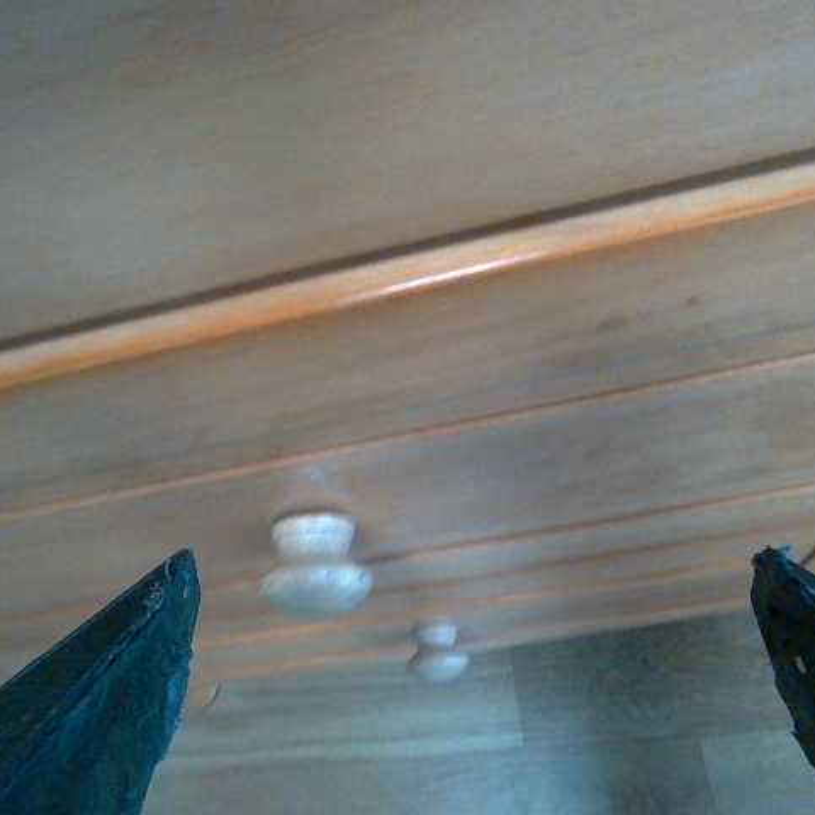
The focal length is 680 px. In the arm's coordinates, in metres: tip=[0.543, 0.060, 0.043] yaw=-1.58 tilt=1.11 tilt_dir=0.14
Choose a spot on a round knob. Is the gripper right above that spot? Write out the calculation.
Round knob: at (316, 581)
Where the gripper would land: (584, 776)
Error right in the image ≈ -0.037 m
Error up in the image ≈ 0.011 m
Image right, in the arm's axes = (cos(yaw), sin(yaw)) = (cos(-1.58), sin(-1.58)) = (-0.009, -1.000)
Image up, in the arm's axes = (-sin(yaw), cos(yaw)) = (1.000, -0.009)
Move = error right × image right + error up × image up = -0.037 × (-0.009, -1.000) + 0.011 × (1.000, -0.009) = (0.011, 0.037) m
New position = tip + move = (0.543, 0.060) + (0.011, 0.037) = (0.554, 0.097) m
Distance to move = √(0.011² + 0.037²) = 0.039 m
Lined up (within 0.02 m)? 0.039 ≥ 0.02, so no
